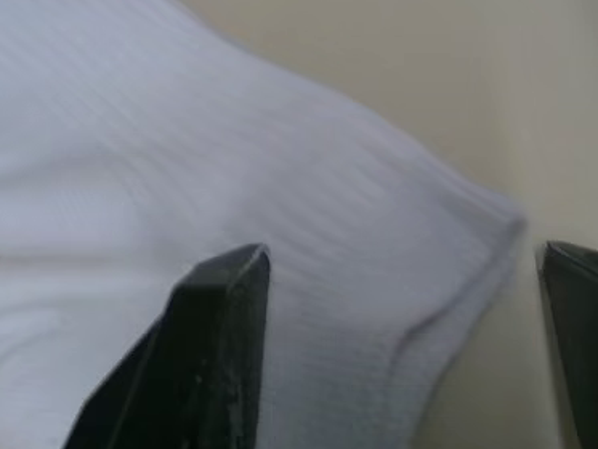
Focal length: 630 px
Operator: Guess how far the spot at pixel <448, 182> is from the lens.
Robot: From the look of it, the spot at pixel <448, 182> is 3.9 inches from the camera.
Operator: Not the pixel distance, the real one: how far is the spot at pixel <408, 324> from the spot at pixel <343, 408>?
Robot: The distance from the spot at pixel <408, 324> to the spot at pixel <343, 408> is 0.6 inches.
Operator: Estimate how far the spot at pixel <257, 198> lies from the spot at pixel <467, 323> in the physical scene.
Robot: The real-world distance between the spot at pixel <467, 323> and the spot at pixel <257, 198> is approximately 1.6 inches.
Operator: Guess how far the spot at pixel <523, 327> is from the lens.
Robot: In camera coordinates, the spot at pixel <523, 327> has a depth of 3.7 inches.
Operator: Which is closest to the camera between the spot at pixel <140, 284> and the spot at pixel <343, 408>?
Robot: Between the spot at pixel <140, 284> and the spot at pixel <343, 408>, the one closer to the camera is the spot at pixel <343, 408>.
Operator: I'm checking: the spot at pixel <257, 198> further than 8 inches from the camera? Answer yes or no.
Robot: no
Operator: Work out how far the spot at pixel <467, 323> is from the camera's viewpoint.
Robot: The camera's distance to the spot at pixel <467, 323> comes out to 3.7 inches.
Operator: Estimate depth: the spot at pixel <408, 324>.
Robot: The image puts the spot at pixel <408, 324> at a depth of 3.7 inches.
